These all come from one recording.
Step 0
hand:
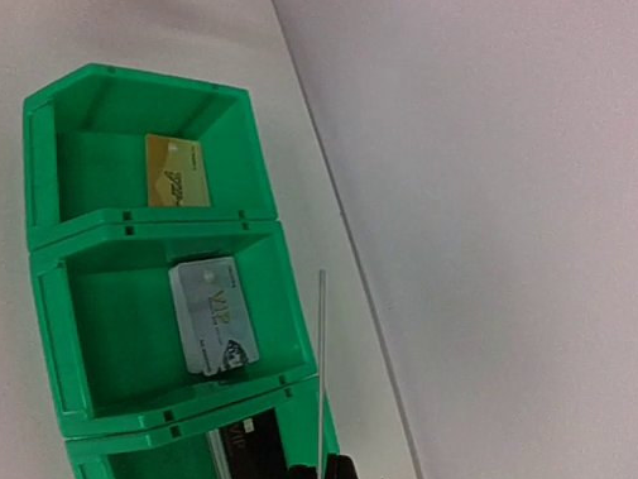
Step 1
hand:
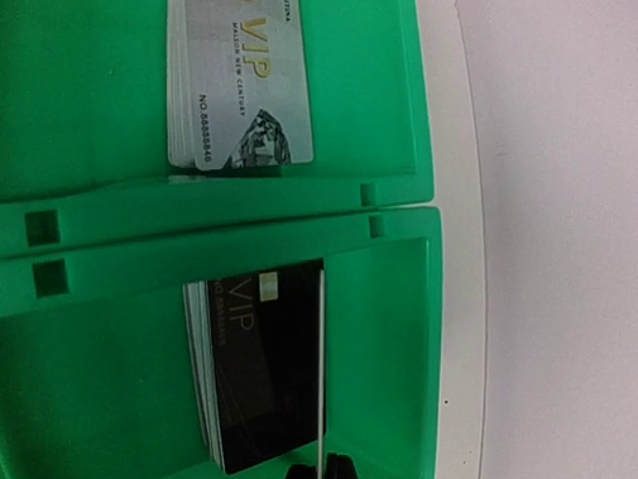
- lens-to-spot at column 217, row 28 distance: 0.151 metres
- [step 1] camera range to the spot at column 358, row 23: 0.154 metres
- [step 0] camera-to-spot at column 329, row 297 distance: 0.456 metres
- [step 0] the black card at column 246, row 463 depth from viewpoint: 0.296 metres
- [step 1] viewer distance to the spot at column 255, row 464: 0.165 metres
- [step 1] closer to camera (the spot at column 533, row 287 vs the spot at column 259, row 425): the spot at column 259, row 425
